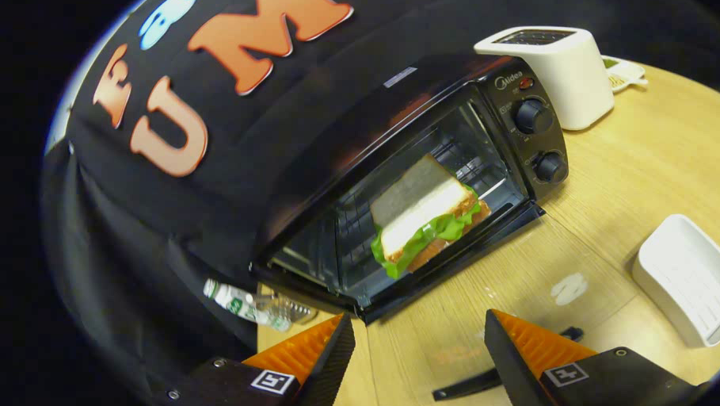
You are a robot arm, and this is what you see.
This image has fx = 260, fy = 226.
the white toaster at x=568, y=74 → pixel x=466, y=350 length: 37.9 cm.
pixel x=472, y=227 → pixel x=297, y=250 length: 18.1 cm.
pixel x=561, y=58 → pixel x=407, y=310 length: 39.5 cm.
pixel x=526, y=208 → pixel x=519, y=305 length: 11.5 cm.
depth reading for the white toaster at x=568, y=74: 19.6 cm.
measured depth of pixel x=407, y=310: 28.1 cm.
